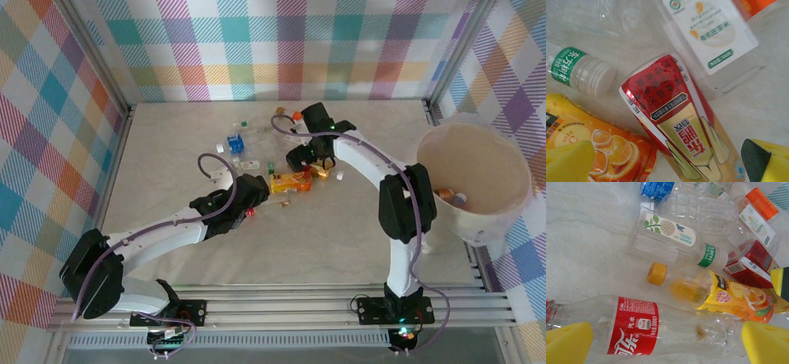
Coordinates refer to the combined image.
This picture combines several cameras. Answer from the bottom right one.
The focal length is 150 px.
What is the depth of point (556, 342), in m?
0.065
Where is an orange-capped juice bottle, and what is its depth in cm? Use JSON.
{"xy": [717, 294], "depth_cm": 20.0}
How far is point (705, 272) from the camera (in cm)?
21.4
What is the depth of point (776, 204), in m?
0.475
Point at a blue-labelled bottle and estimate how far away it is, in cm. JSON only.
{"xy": [656, 188], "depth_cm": 24.2}
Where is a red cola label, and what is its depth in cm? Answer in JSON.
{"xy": [635, 326], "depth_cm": 14.7}
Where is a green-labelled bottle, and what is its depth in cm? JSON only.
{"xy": [671, 231], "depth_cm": 20.4}
